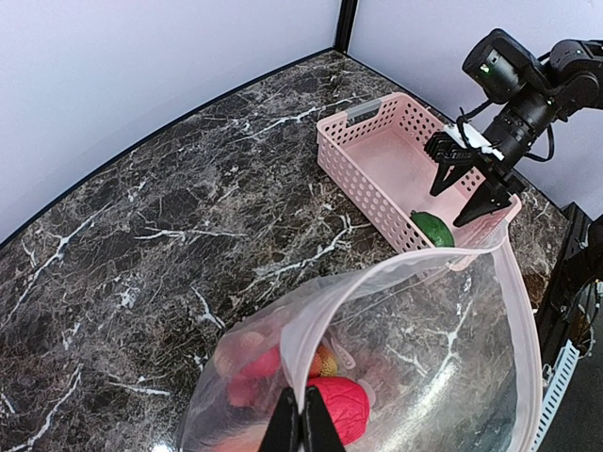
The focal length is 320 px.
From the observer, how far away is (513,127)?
298mm

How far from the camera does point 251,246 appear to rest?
45.1cm

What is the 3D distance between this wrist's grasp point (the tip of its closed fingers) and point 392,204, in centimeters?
34.1

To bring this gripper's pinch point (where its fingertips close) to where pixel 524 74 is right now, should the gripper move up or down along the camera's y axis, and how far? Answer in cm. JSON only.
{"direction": "up", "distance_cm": 21.9}

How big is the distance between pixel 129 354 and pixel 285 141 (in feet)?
1.387

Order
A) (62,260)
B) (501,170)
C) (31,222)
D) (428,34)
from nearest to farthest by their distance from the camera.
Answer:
1. (501,170)
2. (62,260)
3. (31,222)
4. (428,34)

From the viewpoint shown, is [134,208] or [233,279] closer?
[233,279]

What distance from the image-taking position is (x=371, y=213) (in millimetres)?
464

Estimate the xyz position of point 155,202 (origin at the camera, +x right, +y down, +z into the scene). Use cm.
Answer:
(-21.7, -3.9, 47.7)

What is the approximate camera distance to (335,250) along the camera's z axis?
455 millimetres

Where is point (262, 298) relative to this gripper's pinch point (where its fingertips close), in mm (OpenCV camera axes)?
(-43, 38, 320)

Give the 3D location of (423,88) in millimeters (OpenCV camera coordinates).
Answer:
(325, -349, 715)

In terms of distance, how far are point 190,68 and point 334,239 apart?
16.33 inches

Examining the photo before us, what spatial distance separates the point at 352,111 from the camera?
0.490 m

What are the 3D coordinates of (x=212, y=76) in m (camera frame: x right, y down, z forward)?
(-0.165, -0.305, 0.593)

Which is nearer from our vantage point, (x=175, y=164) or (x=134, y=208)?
(x=134, y=208)

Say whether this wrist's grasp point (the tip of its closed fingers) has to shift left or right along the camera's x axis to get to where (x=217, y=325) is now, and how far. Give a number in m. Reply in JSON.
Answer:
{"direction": "left", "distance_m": 0.100}

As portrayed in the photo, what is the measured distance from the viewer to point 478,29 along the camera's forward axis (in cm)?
51.6

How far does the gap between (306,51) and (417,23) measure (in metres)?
0.287

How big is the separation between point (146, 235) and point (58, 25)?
345 mm

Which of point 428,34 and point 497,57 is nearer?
point 497,57

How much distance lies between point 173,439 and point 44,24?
568 millimetres

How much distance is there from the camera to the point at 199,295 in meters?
0.408

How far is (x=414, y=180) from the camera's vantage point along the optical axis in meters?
0.533

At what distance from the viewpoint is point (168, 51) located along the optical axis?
0.480 metres

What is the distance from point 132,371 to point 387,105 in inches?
22.61

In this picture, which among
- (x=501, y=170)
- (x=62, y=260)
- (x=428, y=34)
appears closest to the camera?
(x=501, y=170)
